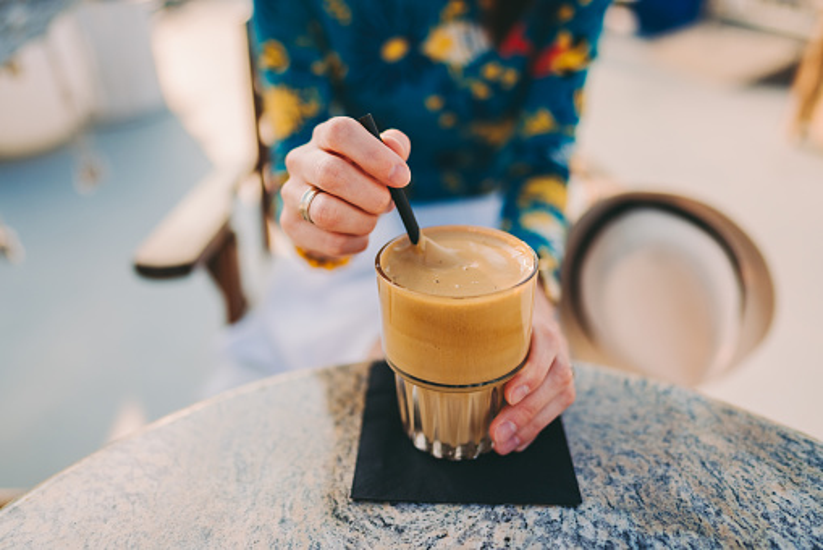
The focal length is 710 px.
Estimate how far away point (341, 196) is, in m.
0.418
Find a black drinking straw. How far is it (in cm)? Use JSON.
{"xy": [395, 191], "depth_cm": 40.8}
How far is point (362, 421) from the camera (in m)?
0.447
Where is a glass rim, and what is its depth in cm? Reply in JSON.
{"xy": [460, 298], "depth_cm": 36.4}
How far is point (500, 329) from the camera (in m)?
0.382
